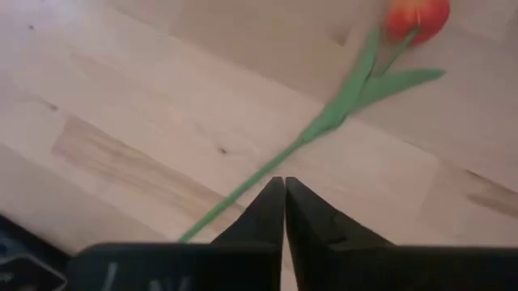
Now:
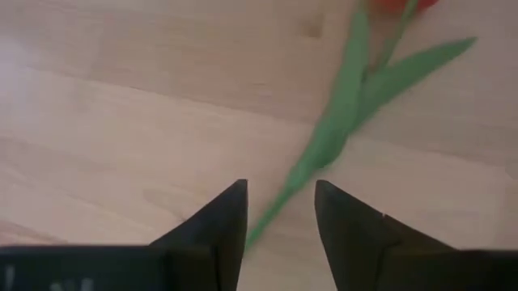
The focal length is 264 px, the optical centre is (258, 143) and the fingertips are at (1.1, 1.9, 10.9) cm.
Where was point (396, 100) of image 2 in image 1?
[384, 100]
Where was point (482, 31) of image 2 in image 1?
[451, 68]
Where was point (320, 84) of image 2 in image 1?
[336, 77]
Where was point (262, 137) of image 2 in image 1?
[288, 103]
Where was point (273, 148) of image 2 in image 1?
[294, 112]
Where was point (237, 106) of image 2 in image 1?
[275, 79]
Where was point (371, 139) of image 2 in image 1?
[362, 121]
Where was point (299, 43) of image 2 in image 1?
[329, 45]
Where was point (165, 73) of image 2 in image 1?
[227, 43]
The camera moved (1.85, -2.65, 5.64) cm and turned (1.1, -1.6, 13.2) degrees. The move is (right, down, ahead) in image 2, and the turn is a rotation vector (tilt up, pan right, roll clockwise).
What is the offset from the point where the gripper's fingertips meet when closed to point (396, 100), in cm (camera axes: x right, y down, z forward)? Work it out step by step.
In image 1: (384, 100)
Lens distortion: small
With the camera's turn undone = (384, 100) rotated by (-1.1, 1.6, -13.2) degrees = (380, 76)
Parallax in y = 76 - 100 = -24 px
Pixels from centre = 76 - 143 = -67 px
Depth = (focal length × move down - pixels from centre × move ahead) / parallax = (264 × (-2.65) - (-67) × 5.64) / (-24) = (-699.6 - (-377.88)) / (-24) = -321.72 / (-24) = 13.4 cm
Right of the camera = (x - centre x) × depth / focal length = (396 - 258) × 13.4 / 264 = 7.0 cm
Down from the camera = (y - centre y) × depth / focal length = (100 - 143) × 13.4 / 264 = -2.2 cm
From the fingertips = (right, down, depth) - fingertips = (7.0, -2.2, 13.4) - (1.1, 1.9, 10.9) = (5.9, -4.1, 2.5) cm
Between the fingers? no
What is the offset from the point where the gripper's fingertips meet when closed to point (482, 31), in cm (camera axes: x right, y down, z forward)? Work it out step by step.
In image 1: (451, 68)
Lens distortion: small
With the camera's turn undone = (451, 68) rotated by (-1.1, 1.6, -13.2) degrees = (439, 29)
Parallax in x = 439 - 482 = -43 px
Pixels from centre = 439 - 258 = 181 px
Depth = (focal length × move right - pixels from centre × move ahead) / parallax = (264 × 1.85 - 181 × 5.64) / (-43) = (488.4 - 1020.84) / (-43) = -532.44 / (-43) = 12.4 cm
Right of the camera ≈ 10.7 cm
Down from the camera ≈ -5.3 cm
From the fingertips = (right, down, depth) - fingertips = (10.7, -5.3, 12.4) - (1.1, 1.9, 10.9) = (9.6, -7.2, 1.5) cm
Between the fingers? no
